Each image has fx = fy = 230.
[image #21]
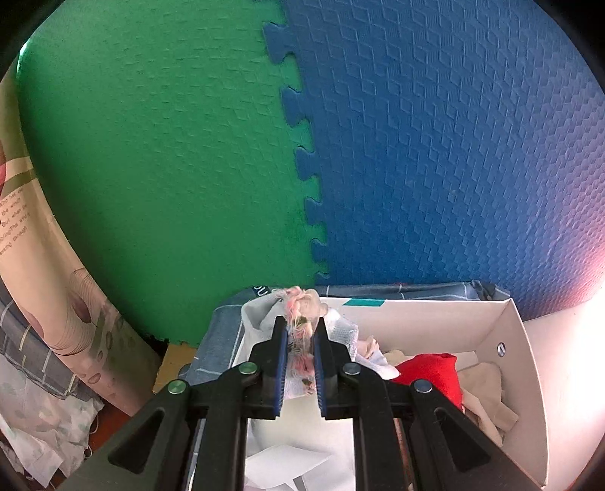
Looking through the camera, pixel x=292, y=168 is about 29.2 cm away.
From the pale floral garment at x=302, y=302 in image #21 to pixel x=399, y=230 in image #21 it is 25.9 cm.
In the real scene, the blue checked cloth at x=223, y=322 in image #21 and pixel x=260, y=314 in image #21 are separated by 23.4 cm, point to point.
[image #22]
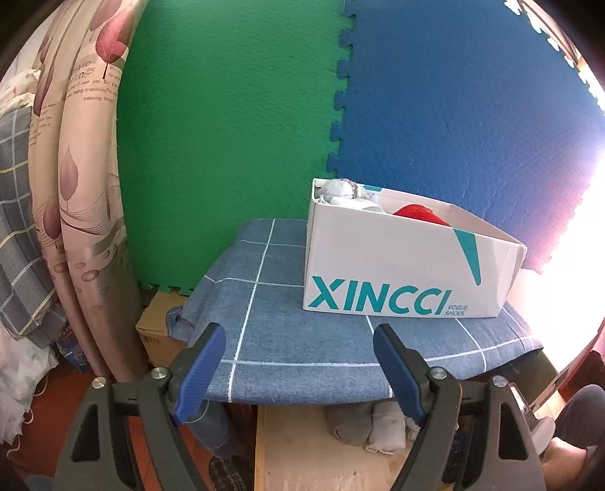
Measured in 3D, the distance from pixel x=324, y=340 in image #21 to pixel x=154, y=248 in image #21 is 43.5 cm.
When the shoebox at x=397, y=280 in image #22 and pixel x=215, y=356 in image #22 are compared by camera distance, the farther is the shoebox at x=397, y=280 in image #22.
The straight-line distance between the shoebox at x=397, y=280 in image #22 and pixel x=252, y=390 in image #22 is 16.8 cm.
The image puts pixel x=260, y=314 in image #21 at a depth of 15.1 cm.
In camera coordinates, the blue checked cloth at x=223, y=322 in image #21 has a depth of 35.5 cm.
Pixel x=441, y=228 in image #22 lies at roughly 18.7 cm from the camera.
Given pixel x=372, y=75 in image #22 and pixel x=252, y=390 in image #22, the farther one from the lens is pixel x=372, y=75 in image #22.
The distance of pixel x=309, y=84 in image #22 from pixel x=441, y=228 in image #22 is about 45.3 cm.
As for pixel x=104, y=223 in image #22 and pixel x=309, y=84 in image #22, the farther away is pixel x=309, y=84 in image #22.
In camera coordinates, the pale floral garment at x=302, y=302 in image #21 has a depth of 12.4 cm.
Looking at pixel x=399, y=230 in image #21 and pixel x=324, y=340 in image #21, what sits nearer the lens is pixel x=324, y=340 in image #21.
